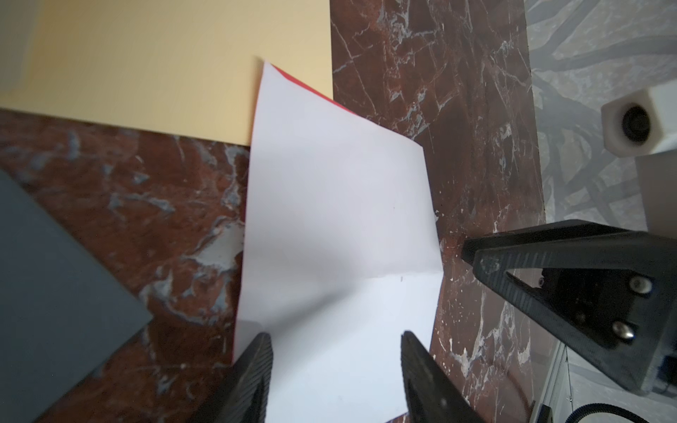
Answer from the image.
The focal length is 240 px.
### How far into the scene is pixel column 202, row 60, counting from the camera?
About 8.7 cm from the camera.

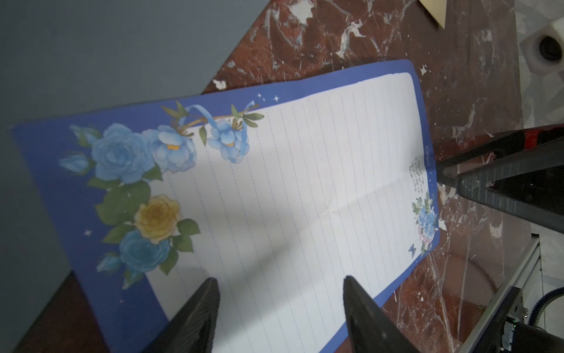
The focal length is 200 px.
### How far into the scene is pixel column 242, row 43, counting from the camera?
About 10.8 cm from the camera.

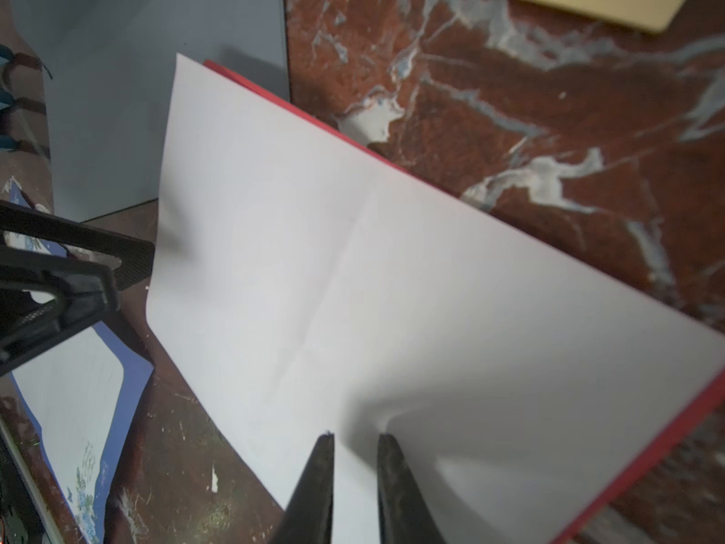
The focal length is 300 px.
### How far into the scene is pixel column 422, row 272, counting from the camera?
About 8.6 cm from the camera.

